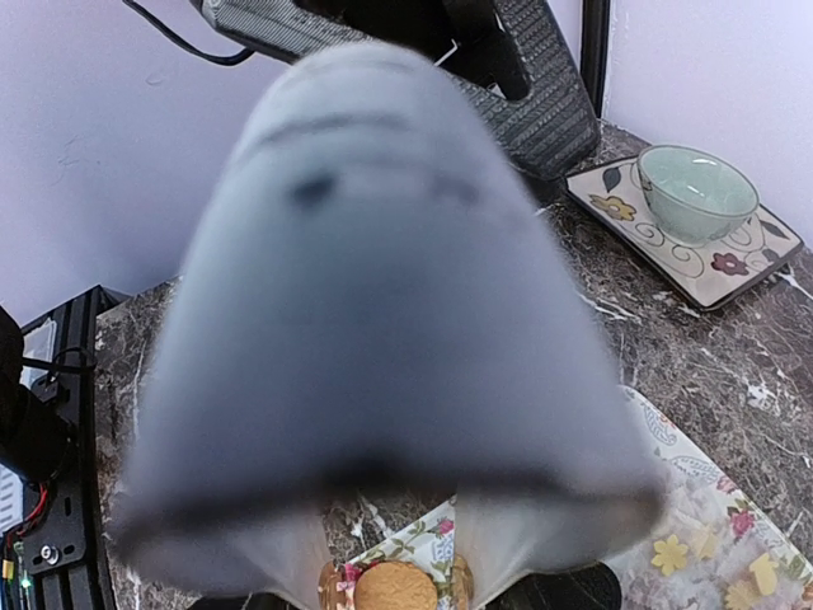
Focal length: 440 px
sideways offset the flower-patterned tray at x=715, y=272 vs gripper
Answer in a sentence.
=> It comes to 0.28 m right.
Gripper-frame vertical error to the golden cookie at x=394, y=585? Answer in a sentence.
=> It's 0.13 m down.
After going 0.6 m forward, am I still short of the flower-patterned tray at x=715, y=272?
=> no
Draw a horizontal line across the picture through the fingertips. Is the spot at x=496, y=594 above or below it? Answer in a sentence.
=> The spot at x=496, y=594 appears below the fingertips in the picture.
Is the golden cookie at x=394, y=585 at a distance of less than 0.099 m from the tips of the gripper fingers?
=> no
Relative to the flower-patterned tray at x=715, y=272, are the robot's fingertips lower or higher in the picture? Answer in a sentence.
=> In the picture, the robot's fingertips appear lower than the flower-patterned tray at x=715, y=272.
